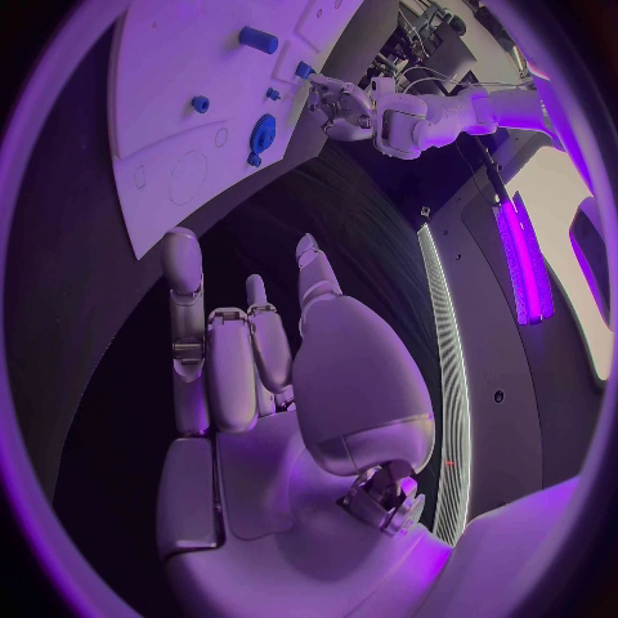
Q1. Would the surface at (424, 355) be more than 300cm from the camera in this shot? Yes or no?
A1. No

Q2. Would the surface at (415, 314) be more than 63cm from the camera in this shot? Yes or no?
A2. Yes

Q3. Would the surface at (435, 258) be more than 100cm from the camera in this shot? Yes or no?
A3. Yes

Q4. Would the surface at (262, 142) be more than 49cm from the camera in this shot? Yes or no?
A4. No

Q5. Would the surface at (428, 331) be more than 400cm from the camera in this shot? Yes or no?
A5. No

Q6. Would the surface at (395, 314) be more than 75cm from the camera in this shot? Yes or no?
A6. Yes

